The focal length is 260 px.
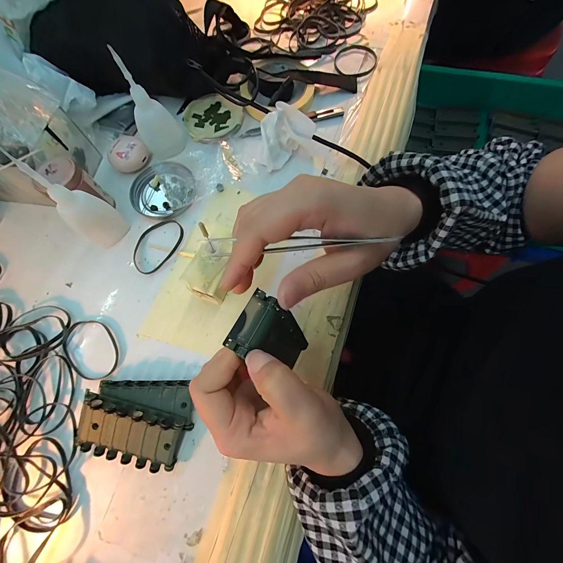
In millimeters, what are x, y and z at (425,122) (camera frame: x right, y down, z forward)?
(339, -373, 610)

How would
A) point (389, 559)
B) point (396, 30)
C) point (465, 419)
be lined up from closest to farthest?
point (389, 559) → point (465, 419) → point (396, 30)

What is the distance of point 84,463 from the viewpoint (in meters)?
0.231

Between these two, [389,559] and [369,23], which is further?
[369,23]

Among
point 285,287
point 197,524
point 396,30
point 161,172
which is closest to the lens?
point 285,287

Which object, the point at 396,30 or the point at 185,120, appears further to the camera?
the point at 396,30

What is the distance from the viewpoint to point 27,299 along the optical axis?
0.951 ft

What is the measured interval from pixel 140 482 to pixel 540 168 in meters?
0.463

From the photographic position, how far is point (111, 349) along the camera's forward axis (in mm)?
268

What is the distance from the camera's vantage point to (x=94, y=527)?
22.1cm

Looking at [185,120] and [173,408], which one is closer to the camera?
[173,408]

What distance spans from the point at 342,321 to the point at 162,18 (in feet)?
1.376

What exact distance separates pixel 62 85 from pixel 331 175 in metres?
0.342

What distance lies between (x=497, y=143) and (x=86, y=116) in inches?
19.65

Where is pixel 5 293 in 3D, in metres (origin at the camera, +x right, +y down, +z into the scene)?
(-0.312, 0.014, 0.294)

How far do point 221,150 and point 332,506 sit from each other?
14.27 inches

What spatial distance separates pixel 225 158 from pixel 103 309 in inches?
8.82

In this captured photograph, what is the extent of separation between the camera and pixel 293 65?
35.7 cm

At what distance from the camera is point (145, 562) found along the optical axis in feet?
0.692

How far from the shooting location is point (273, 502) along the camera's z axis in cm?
21.9

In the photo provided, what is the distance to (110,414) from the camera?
0.219 metres

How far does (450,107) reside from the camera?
626 mm

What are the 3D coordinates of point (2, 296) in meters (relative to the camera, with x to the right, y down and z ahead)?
(-0.314, 0.016, 0.292)
